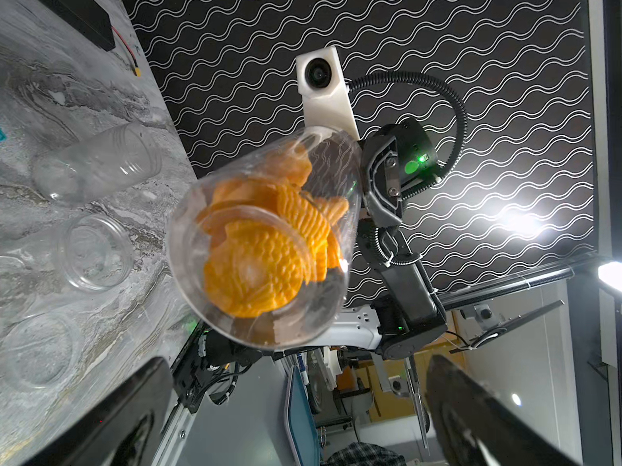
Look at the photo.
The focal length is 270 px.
From where this photo was taken, how far away is the spot at pixel (554, 30)?
A. 27 centimetres
B. 58 centimetres
Answer: B
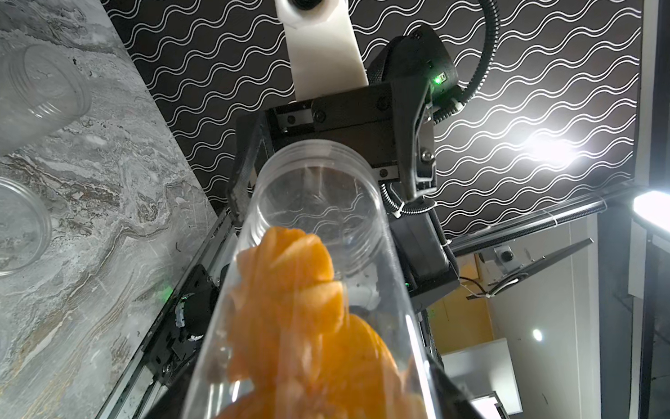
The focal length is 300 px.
From where this photo was taken, how far away is the spot at pixel (655, 155)?
A. 137 centimetres
B. 65 centimetres
Answer: B
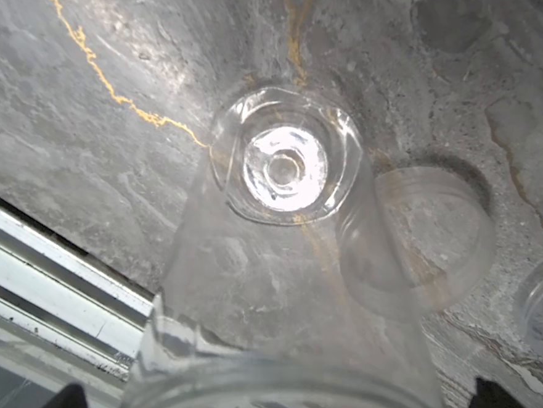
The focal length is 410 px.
From where this photo was taken, how far away is the spot at pixel (80, 256)?
A. 19 centimetres
B. 28 centimetres
Answer: A
